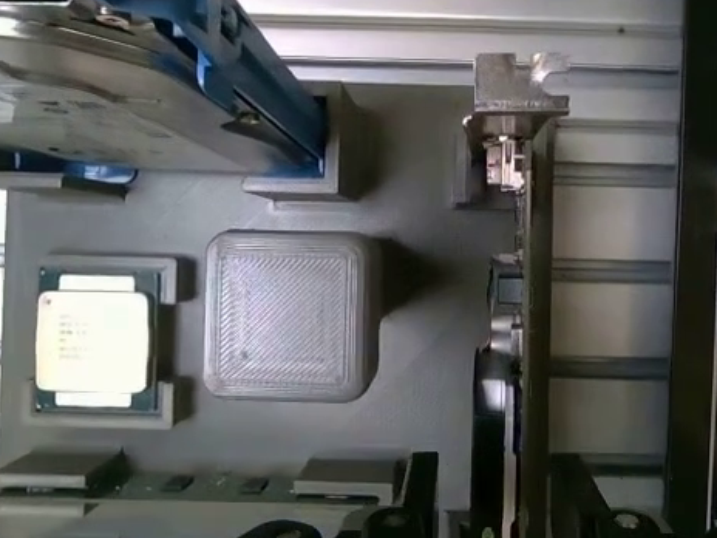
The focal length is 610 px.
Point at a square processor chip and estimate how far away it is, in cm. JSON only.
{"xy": [93, 337], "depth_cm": 22.5}
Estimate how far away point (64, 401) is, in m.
0.226
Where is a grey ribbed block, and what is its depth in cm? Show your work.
Position in the image: (291, 316)
Opposite edges: (206, 315), (379, 318)
Span in pixels = sqrt((379 - 206)^2 + (318 - 315)^2) = 173 px
Real span: about 2.9 cm
Depth = focal length * real span / span in pixels = 610 * 2.9 / 173 = 10.2 cm
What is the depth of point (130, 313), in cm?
22.5
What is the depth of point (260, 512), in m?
0.214
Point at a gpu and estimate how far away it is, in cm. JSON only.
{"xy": [521, 309], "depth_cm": 16.9}
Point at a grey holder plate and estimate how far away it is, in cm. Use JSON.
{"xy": [417, 200], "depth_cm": 24.1}
